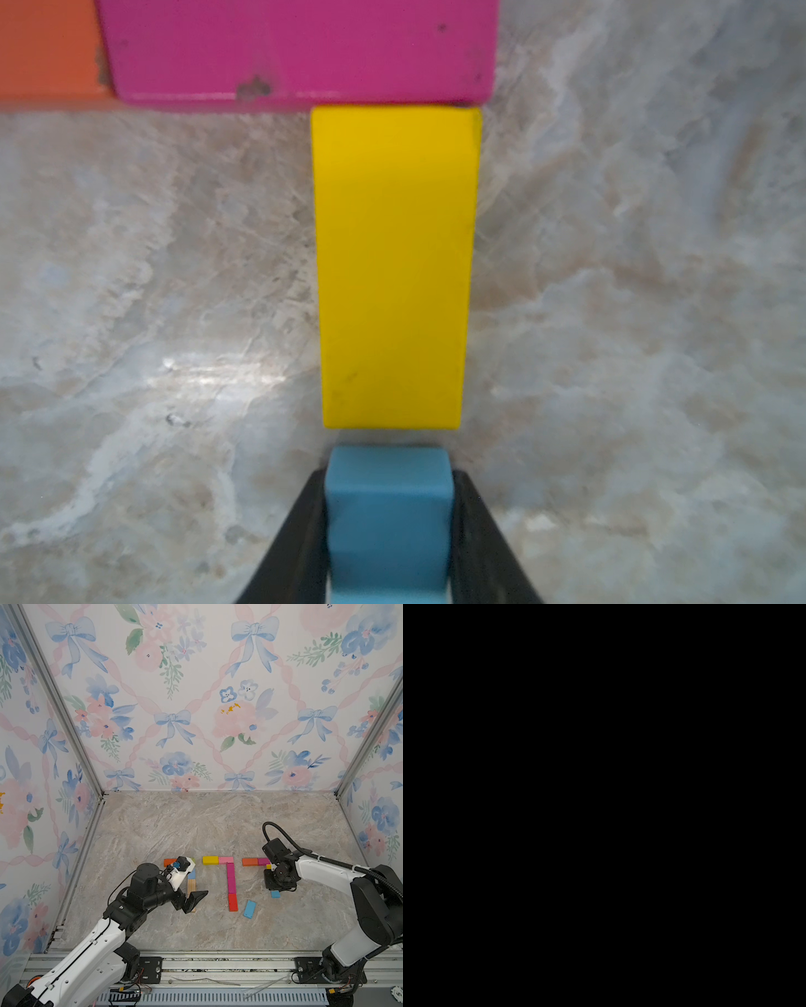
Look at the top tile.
Compute the distance along the gripper's forward axis from the finger tips to the magenta block at 291,26. Answer in centimeters.
-> 0.8 cm.
Which way and how far, horizontally and vertically, to line the fingers up with the yellow block at 393,266?
(A) left 0.1 cm, down 6.0 cm
(B) left 0.1 cm, up 6.0 cm
-> (B)
Should the TCP slide left or right to align with the magenta block at 291,26?
(A) left
(B) right
-> (A)
How much do I need to move up or down, in my own frame, to center the gripper on the magenta block at 291,26?
(A) down 9.5 cm
(B) up 9.5 cm
-> (B)
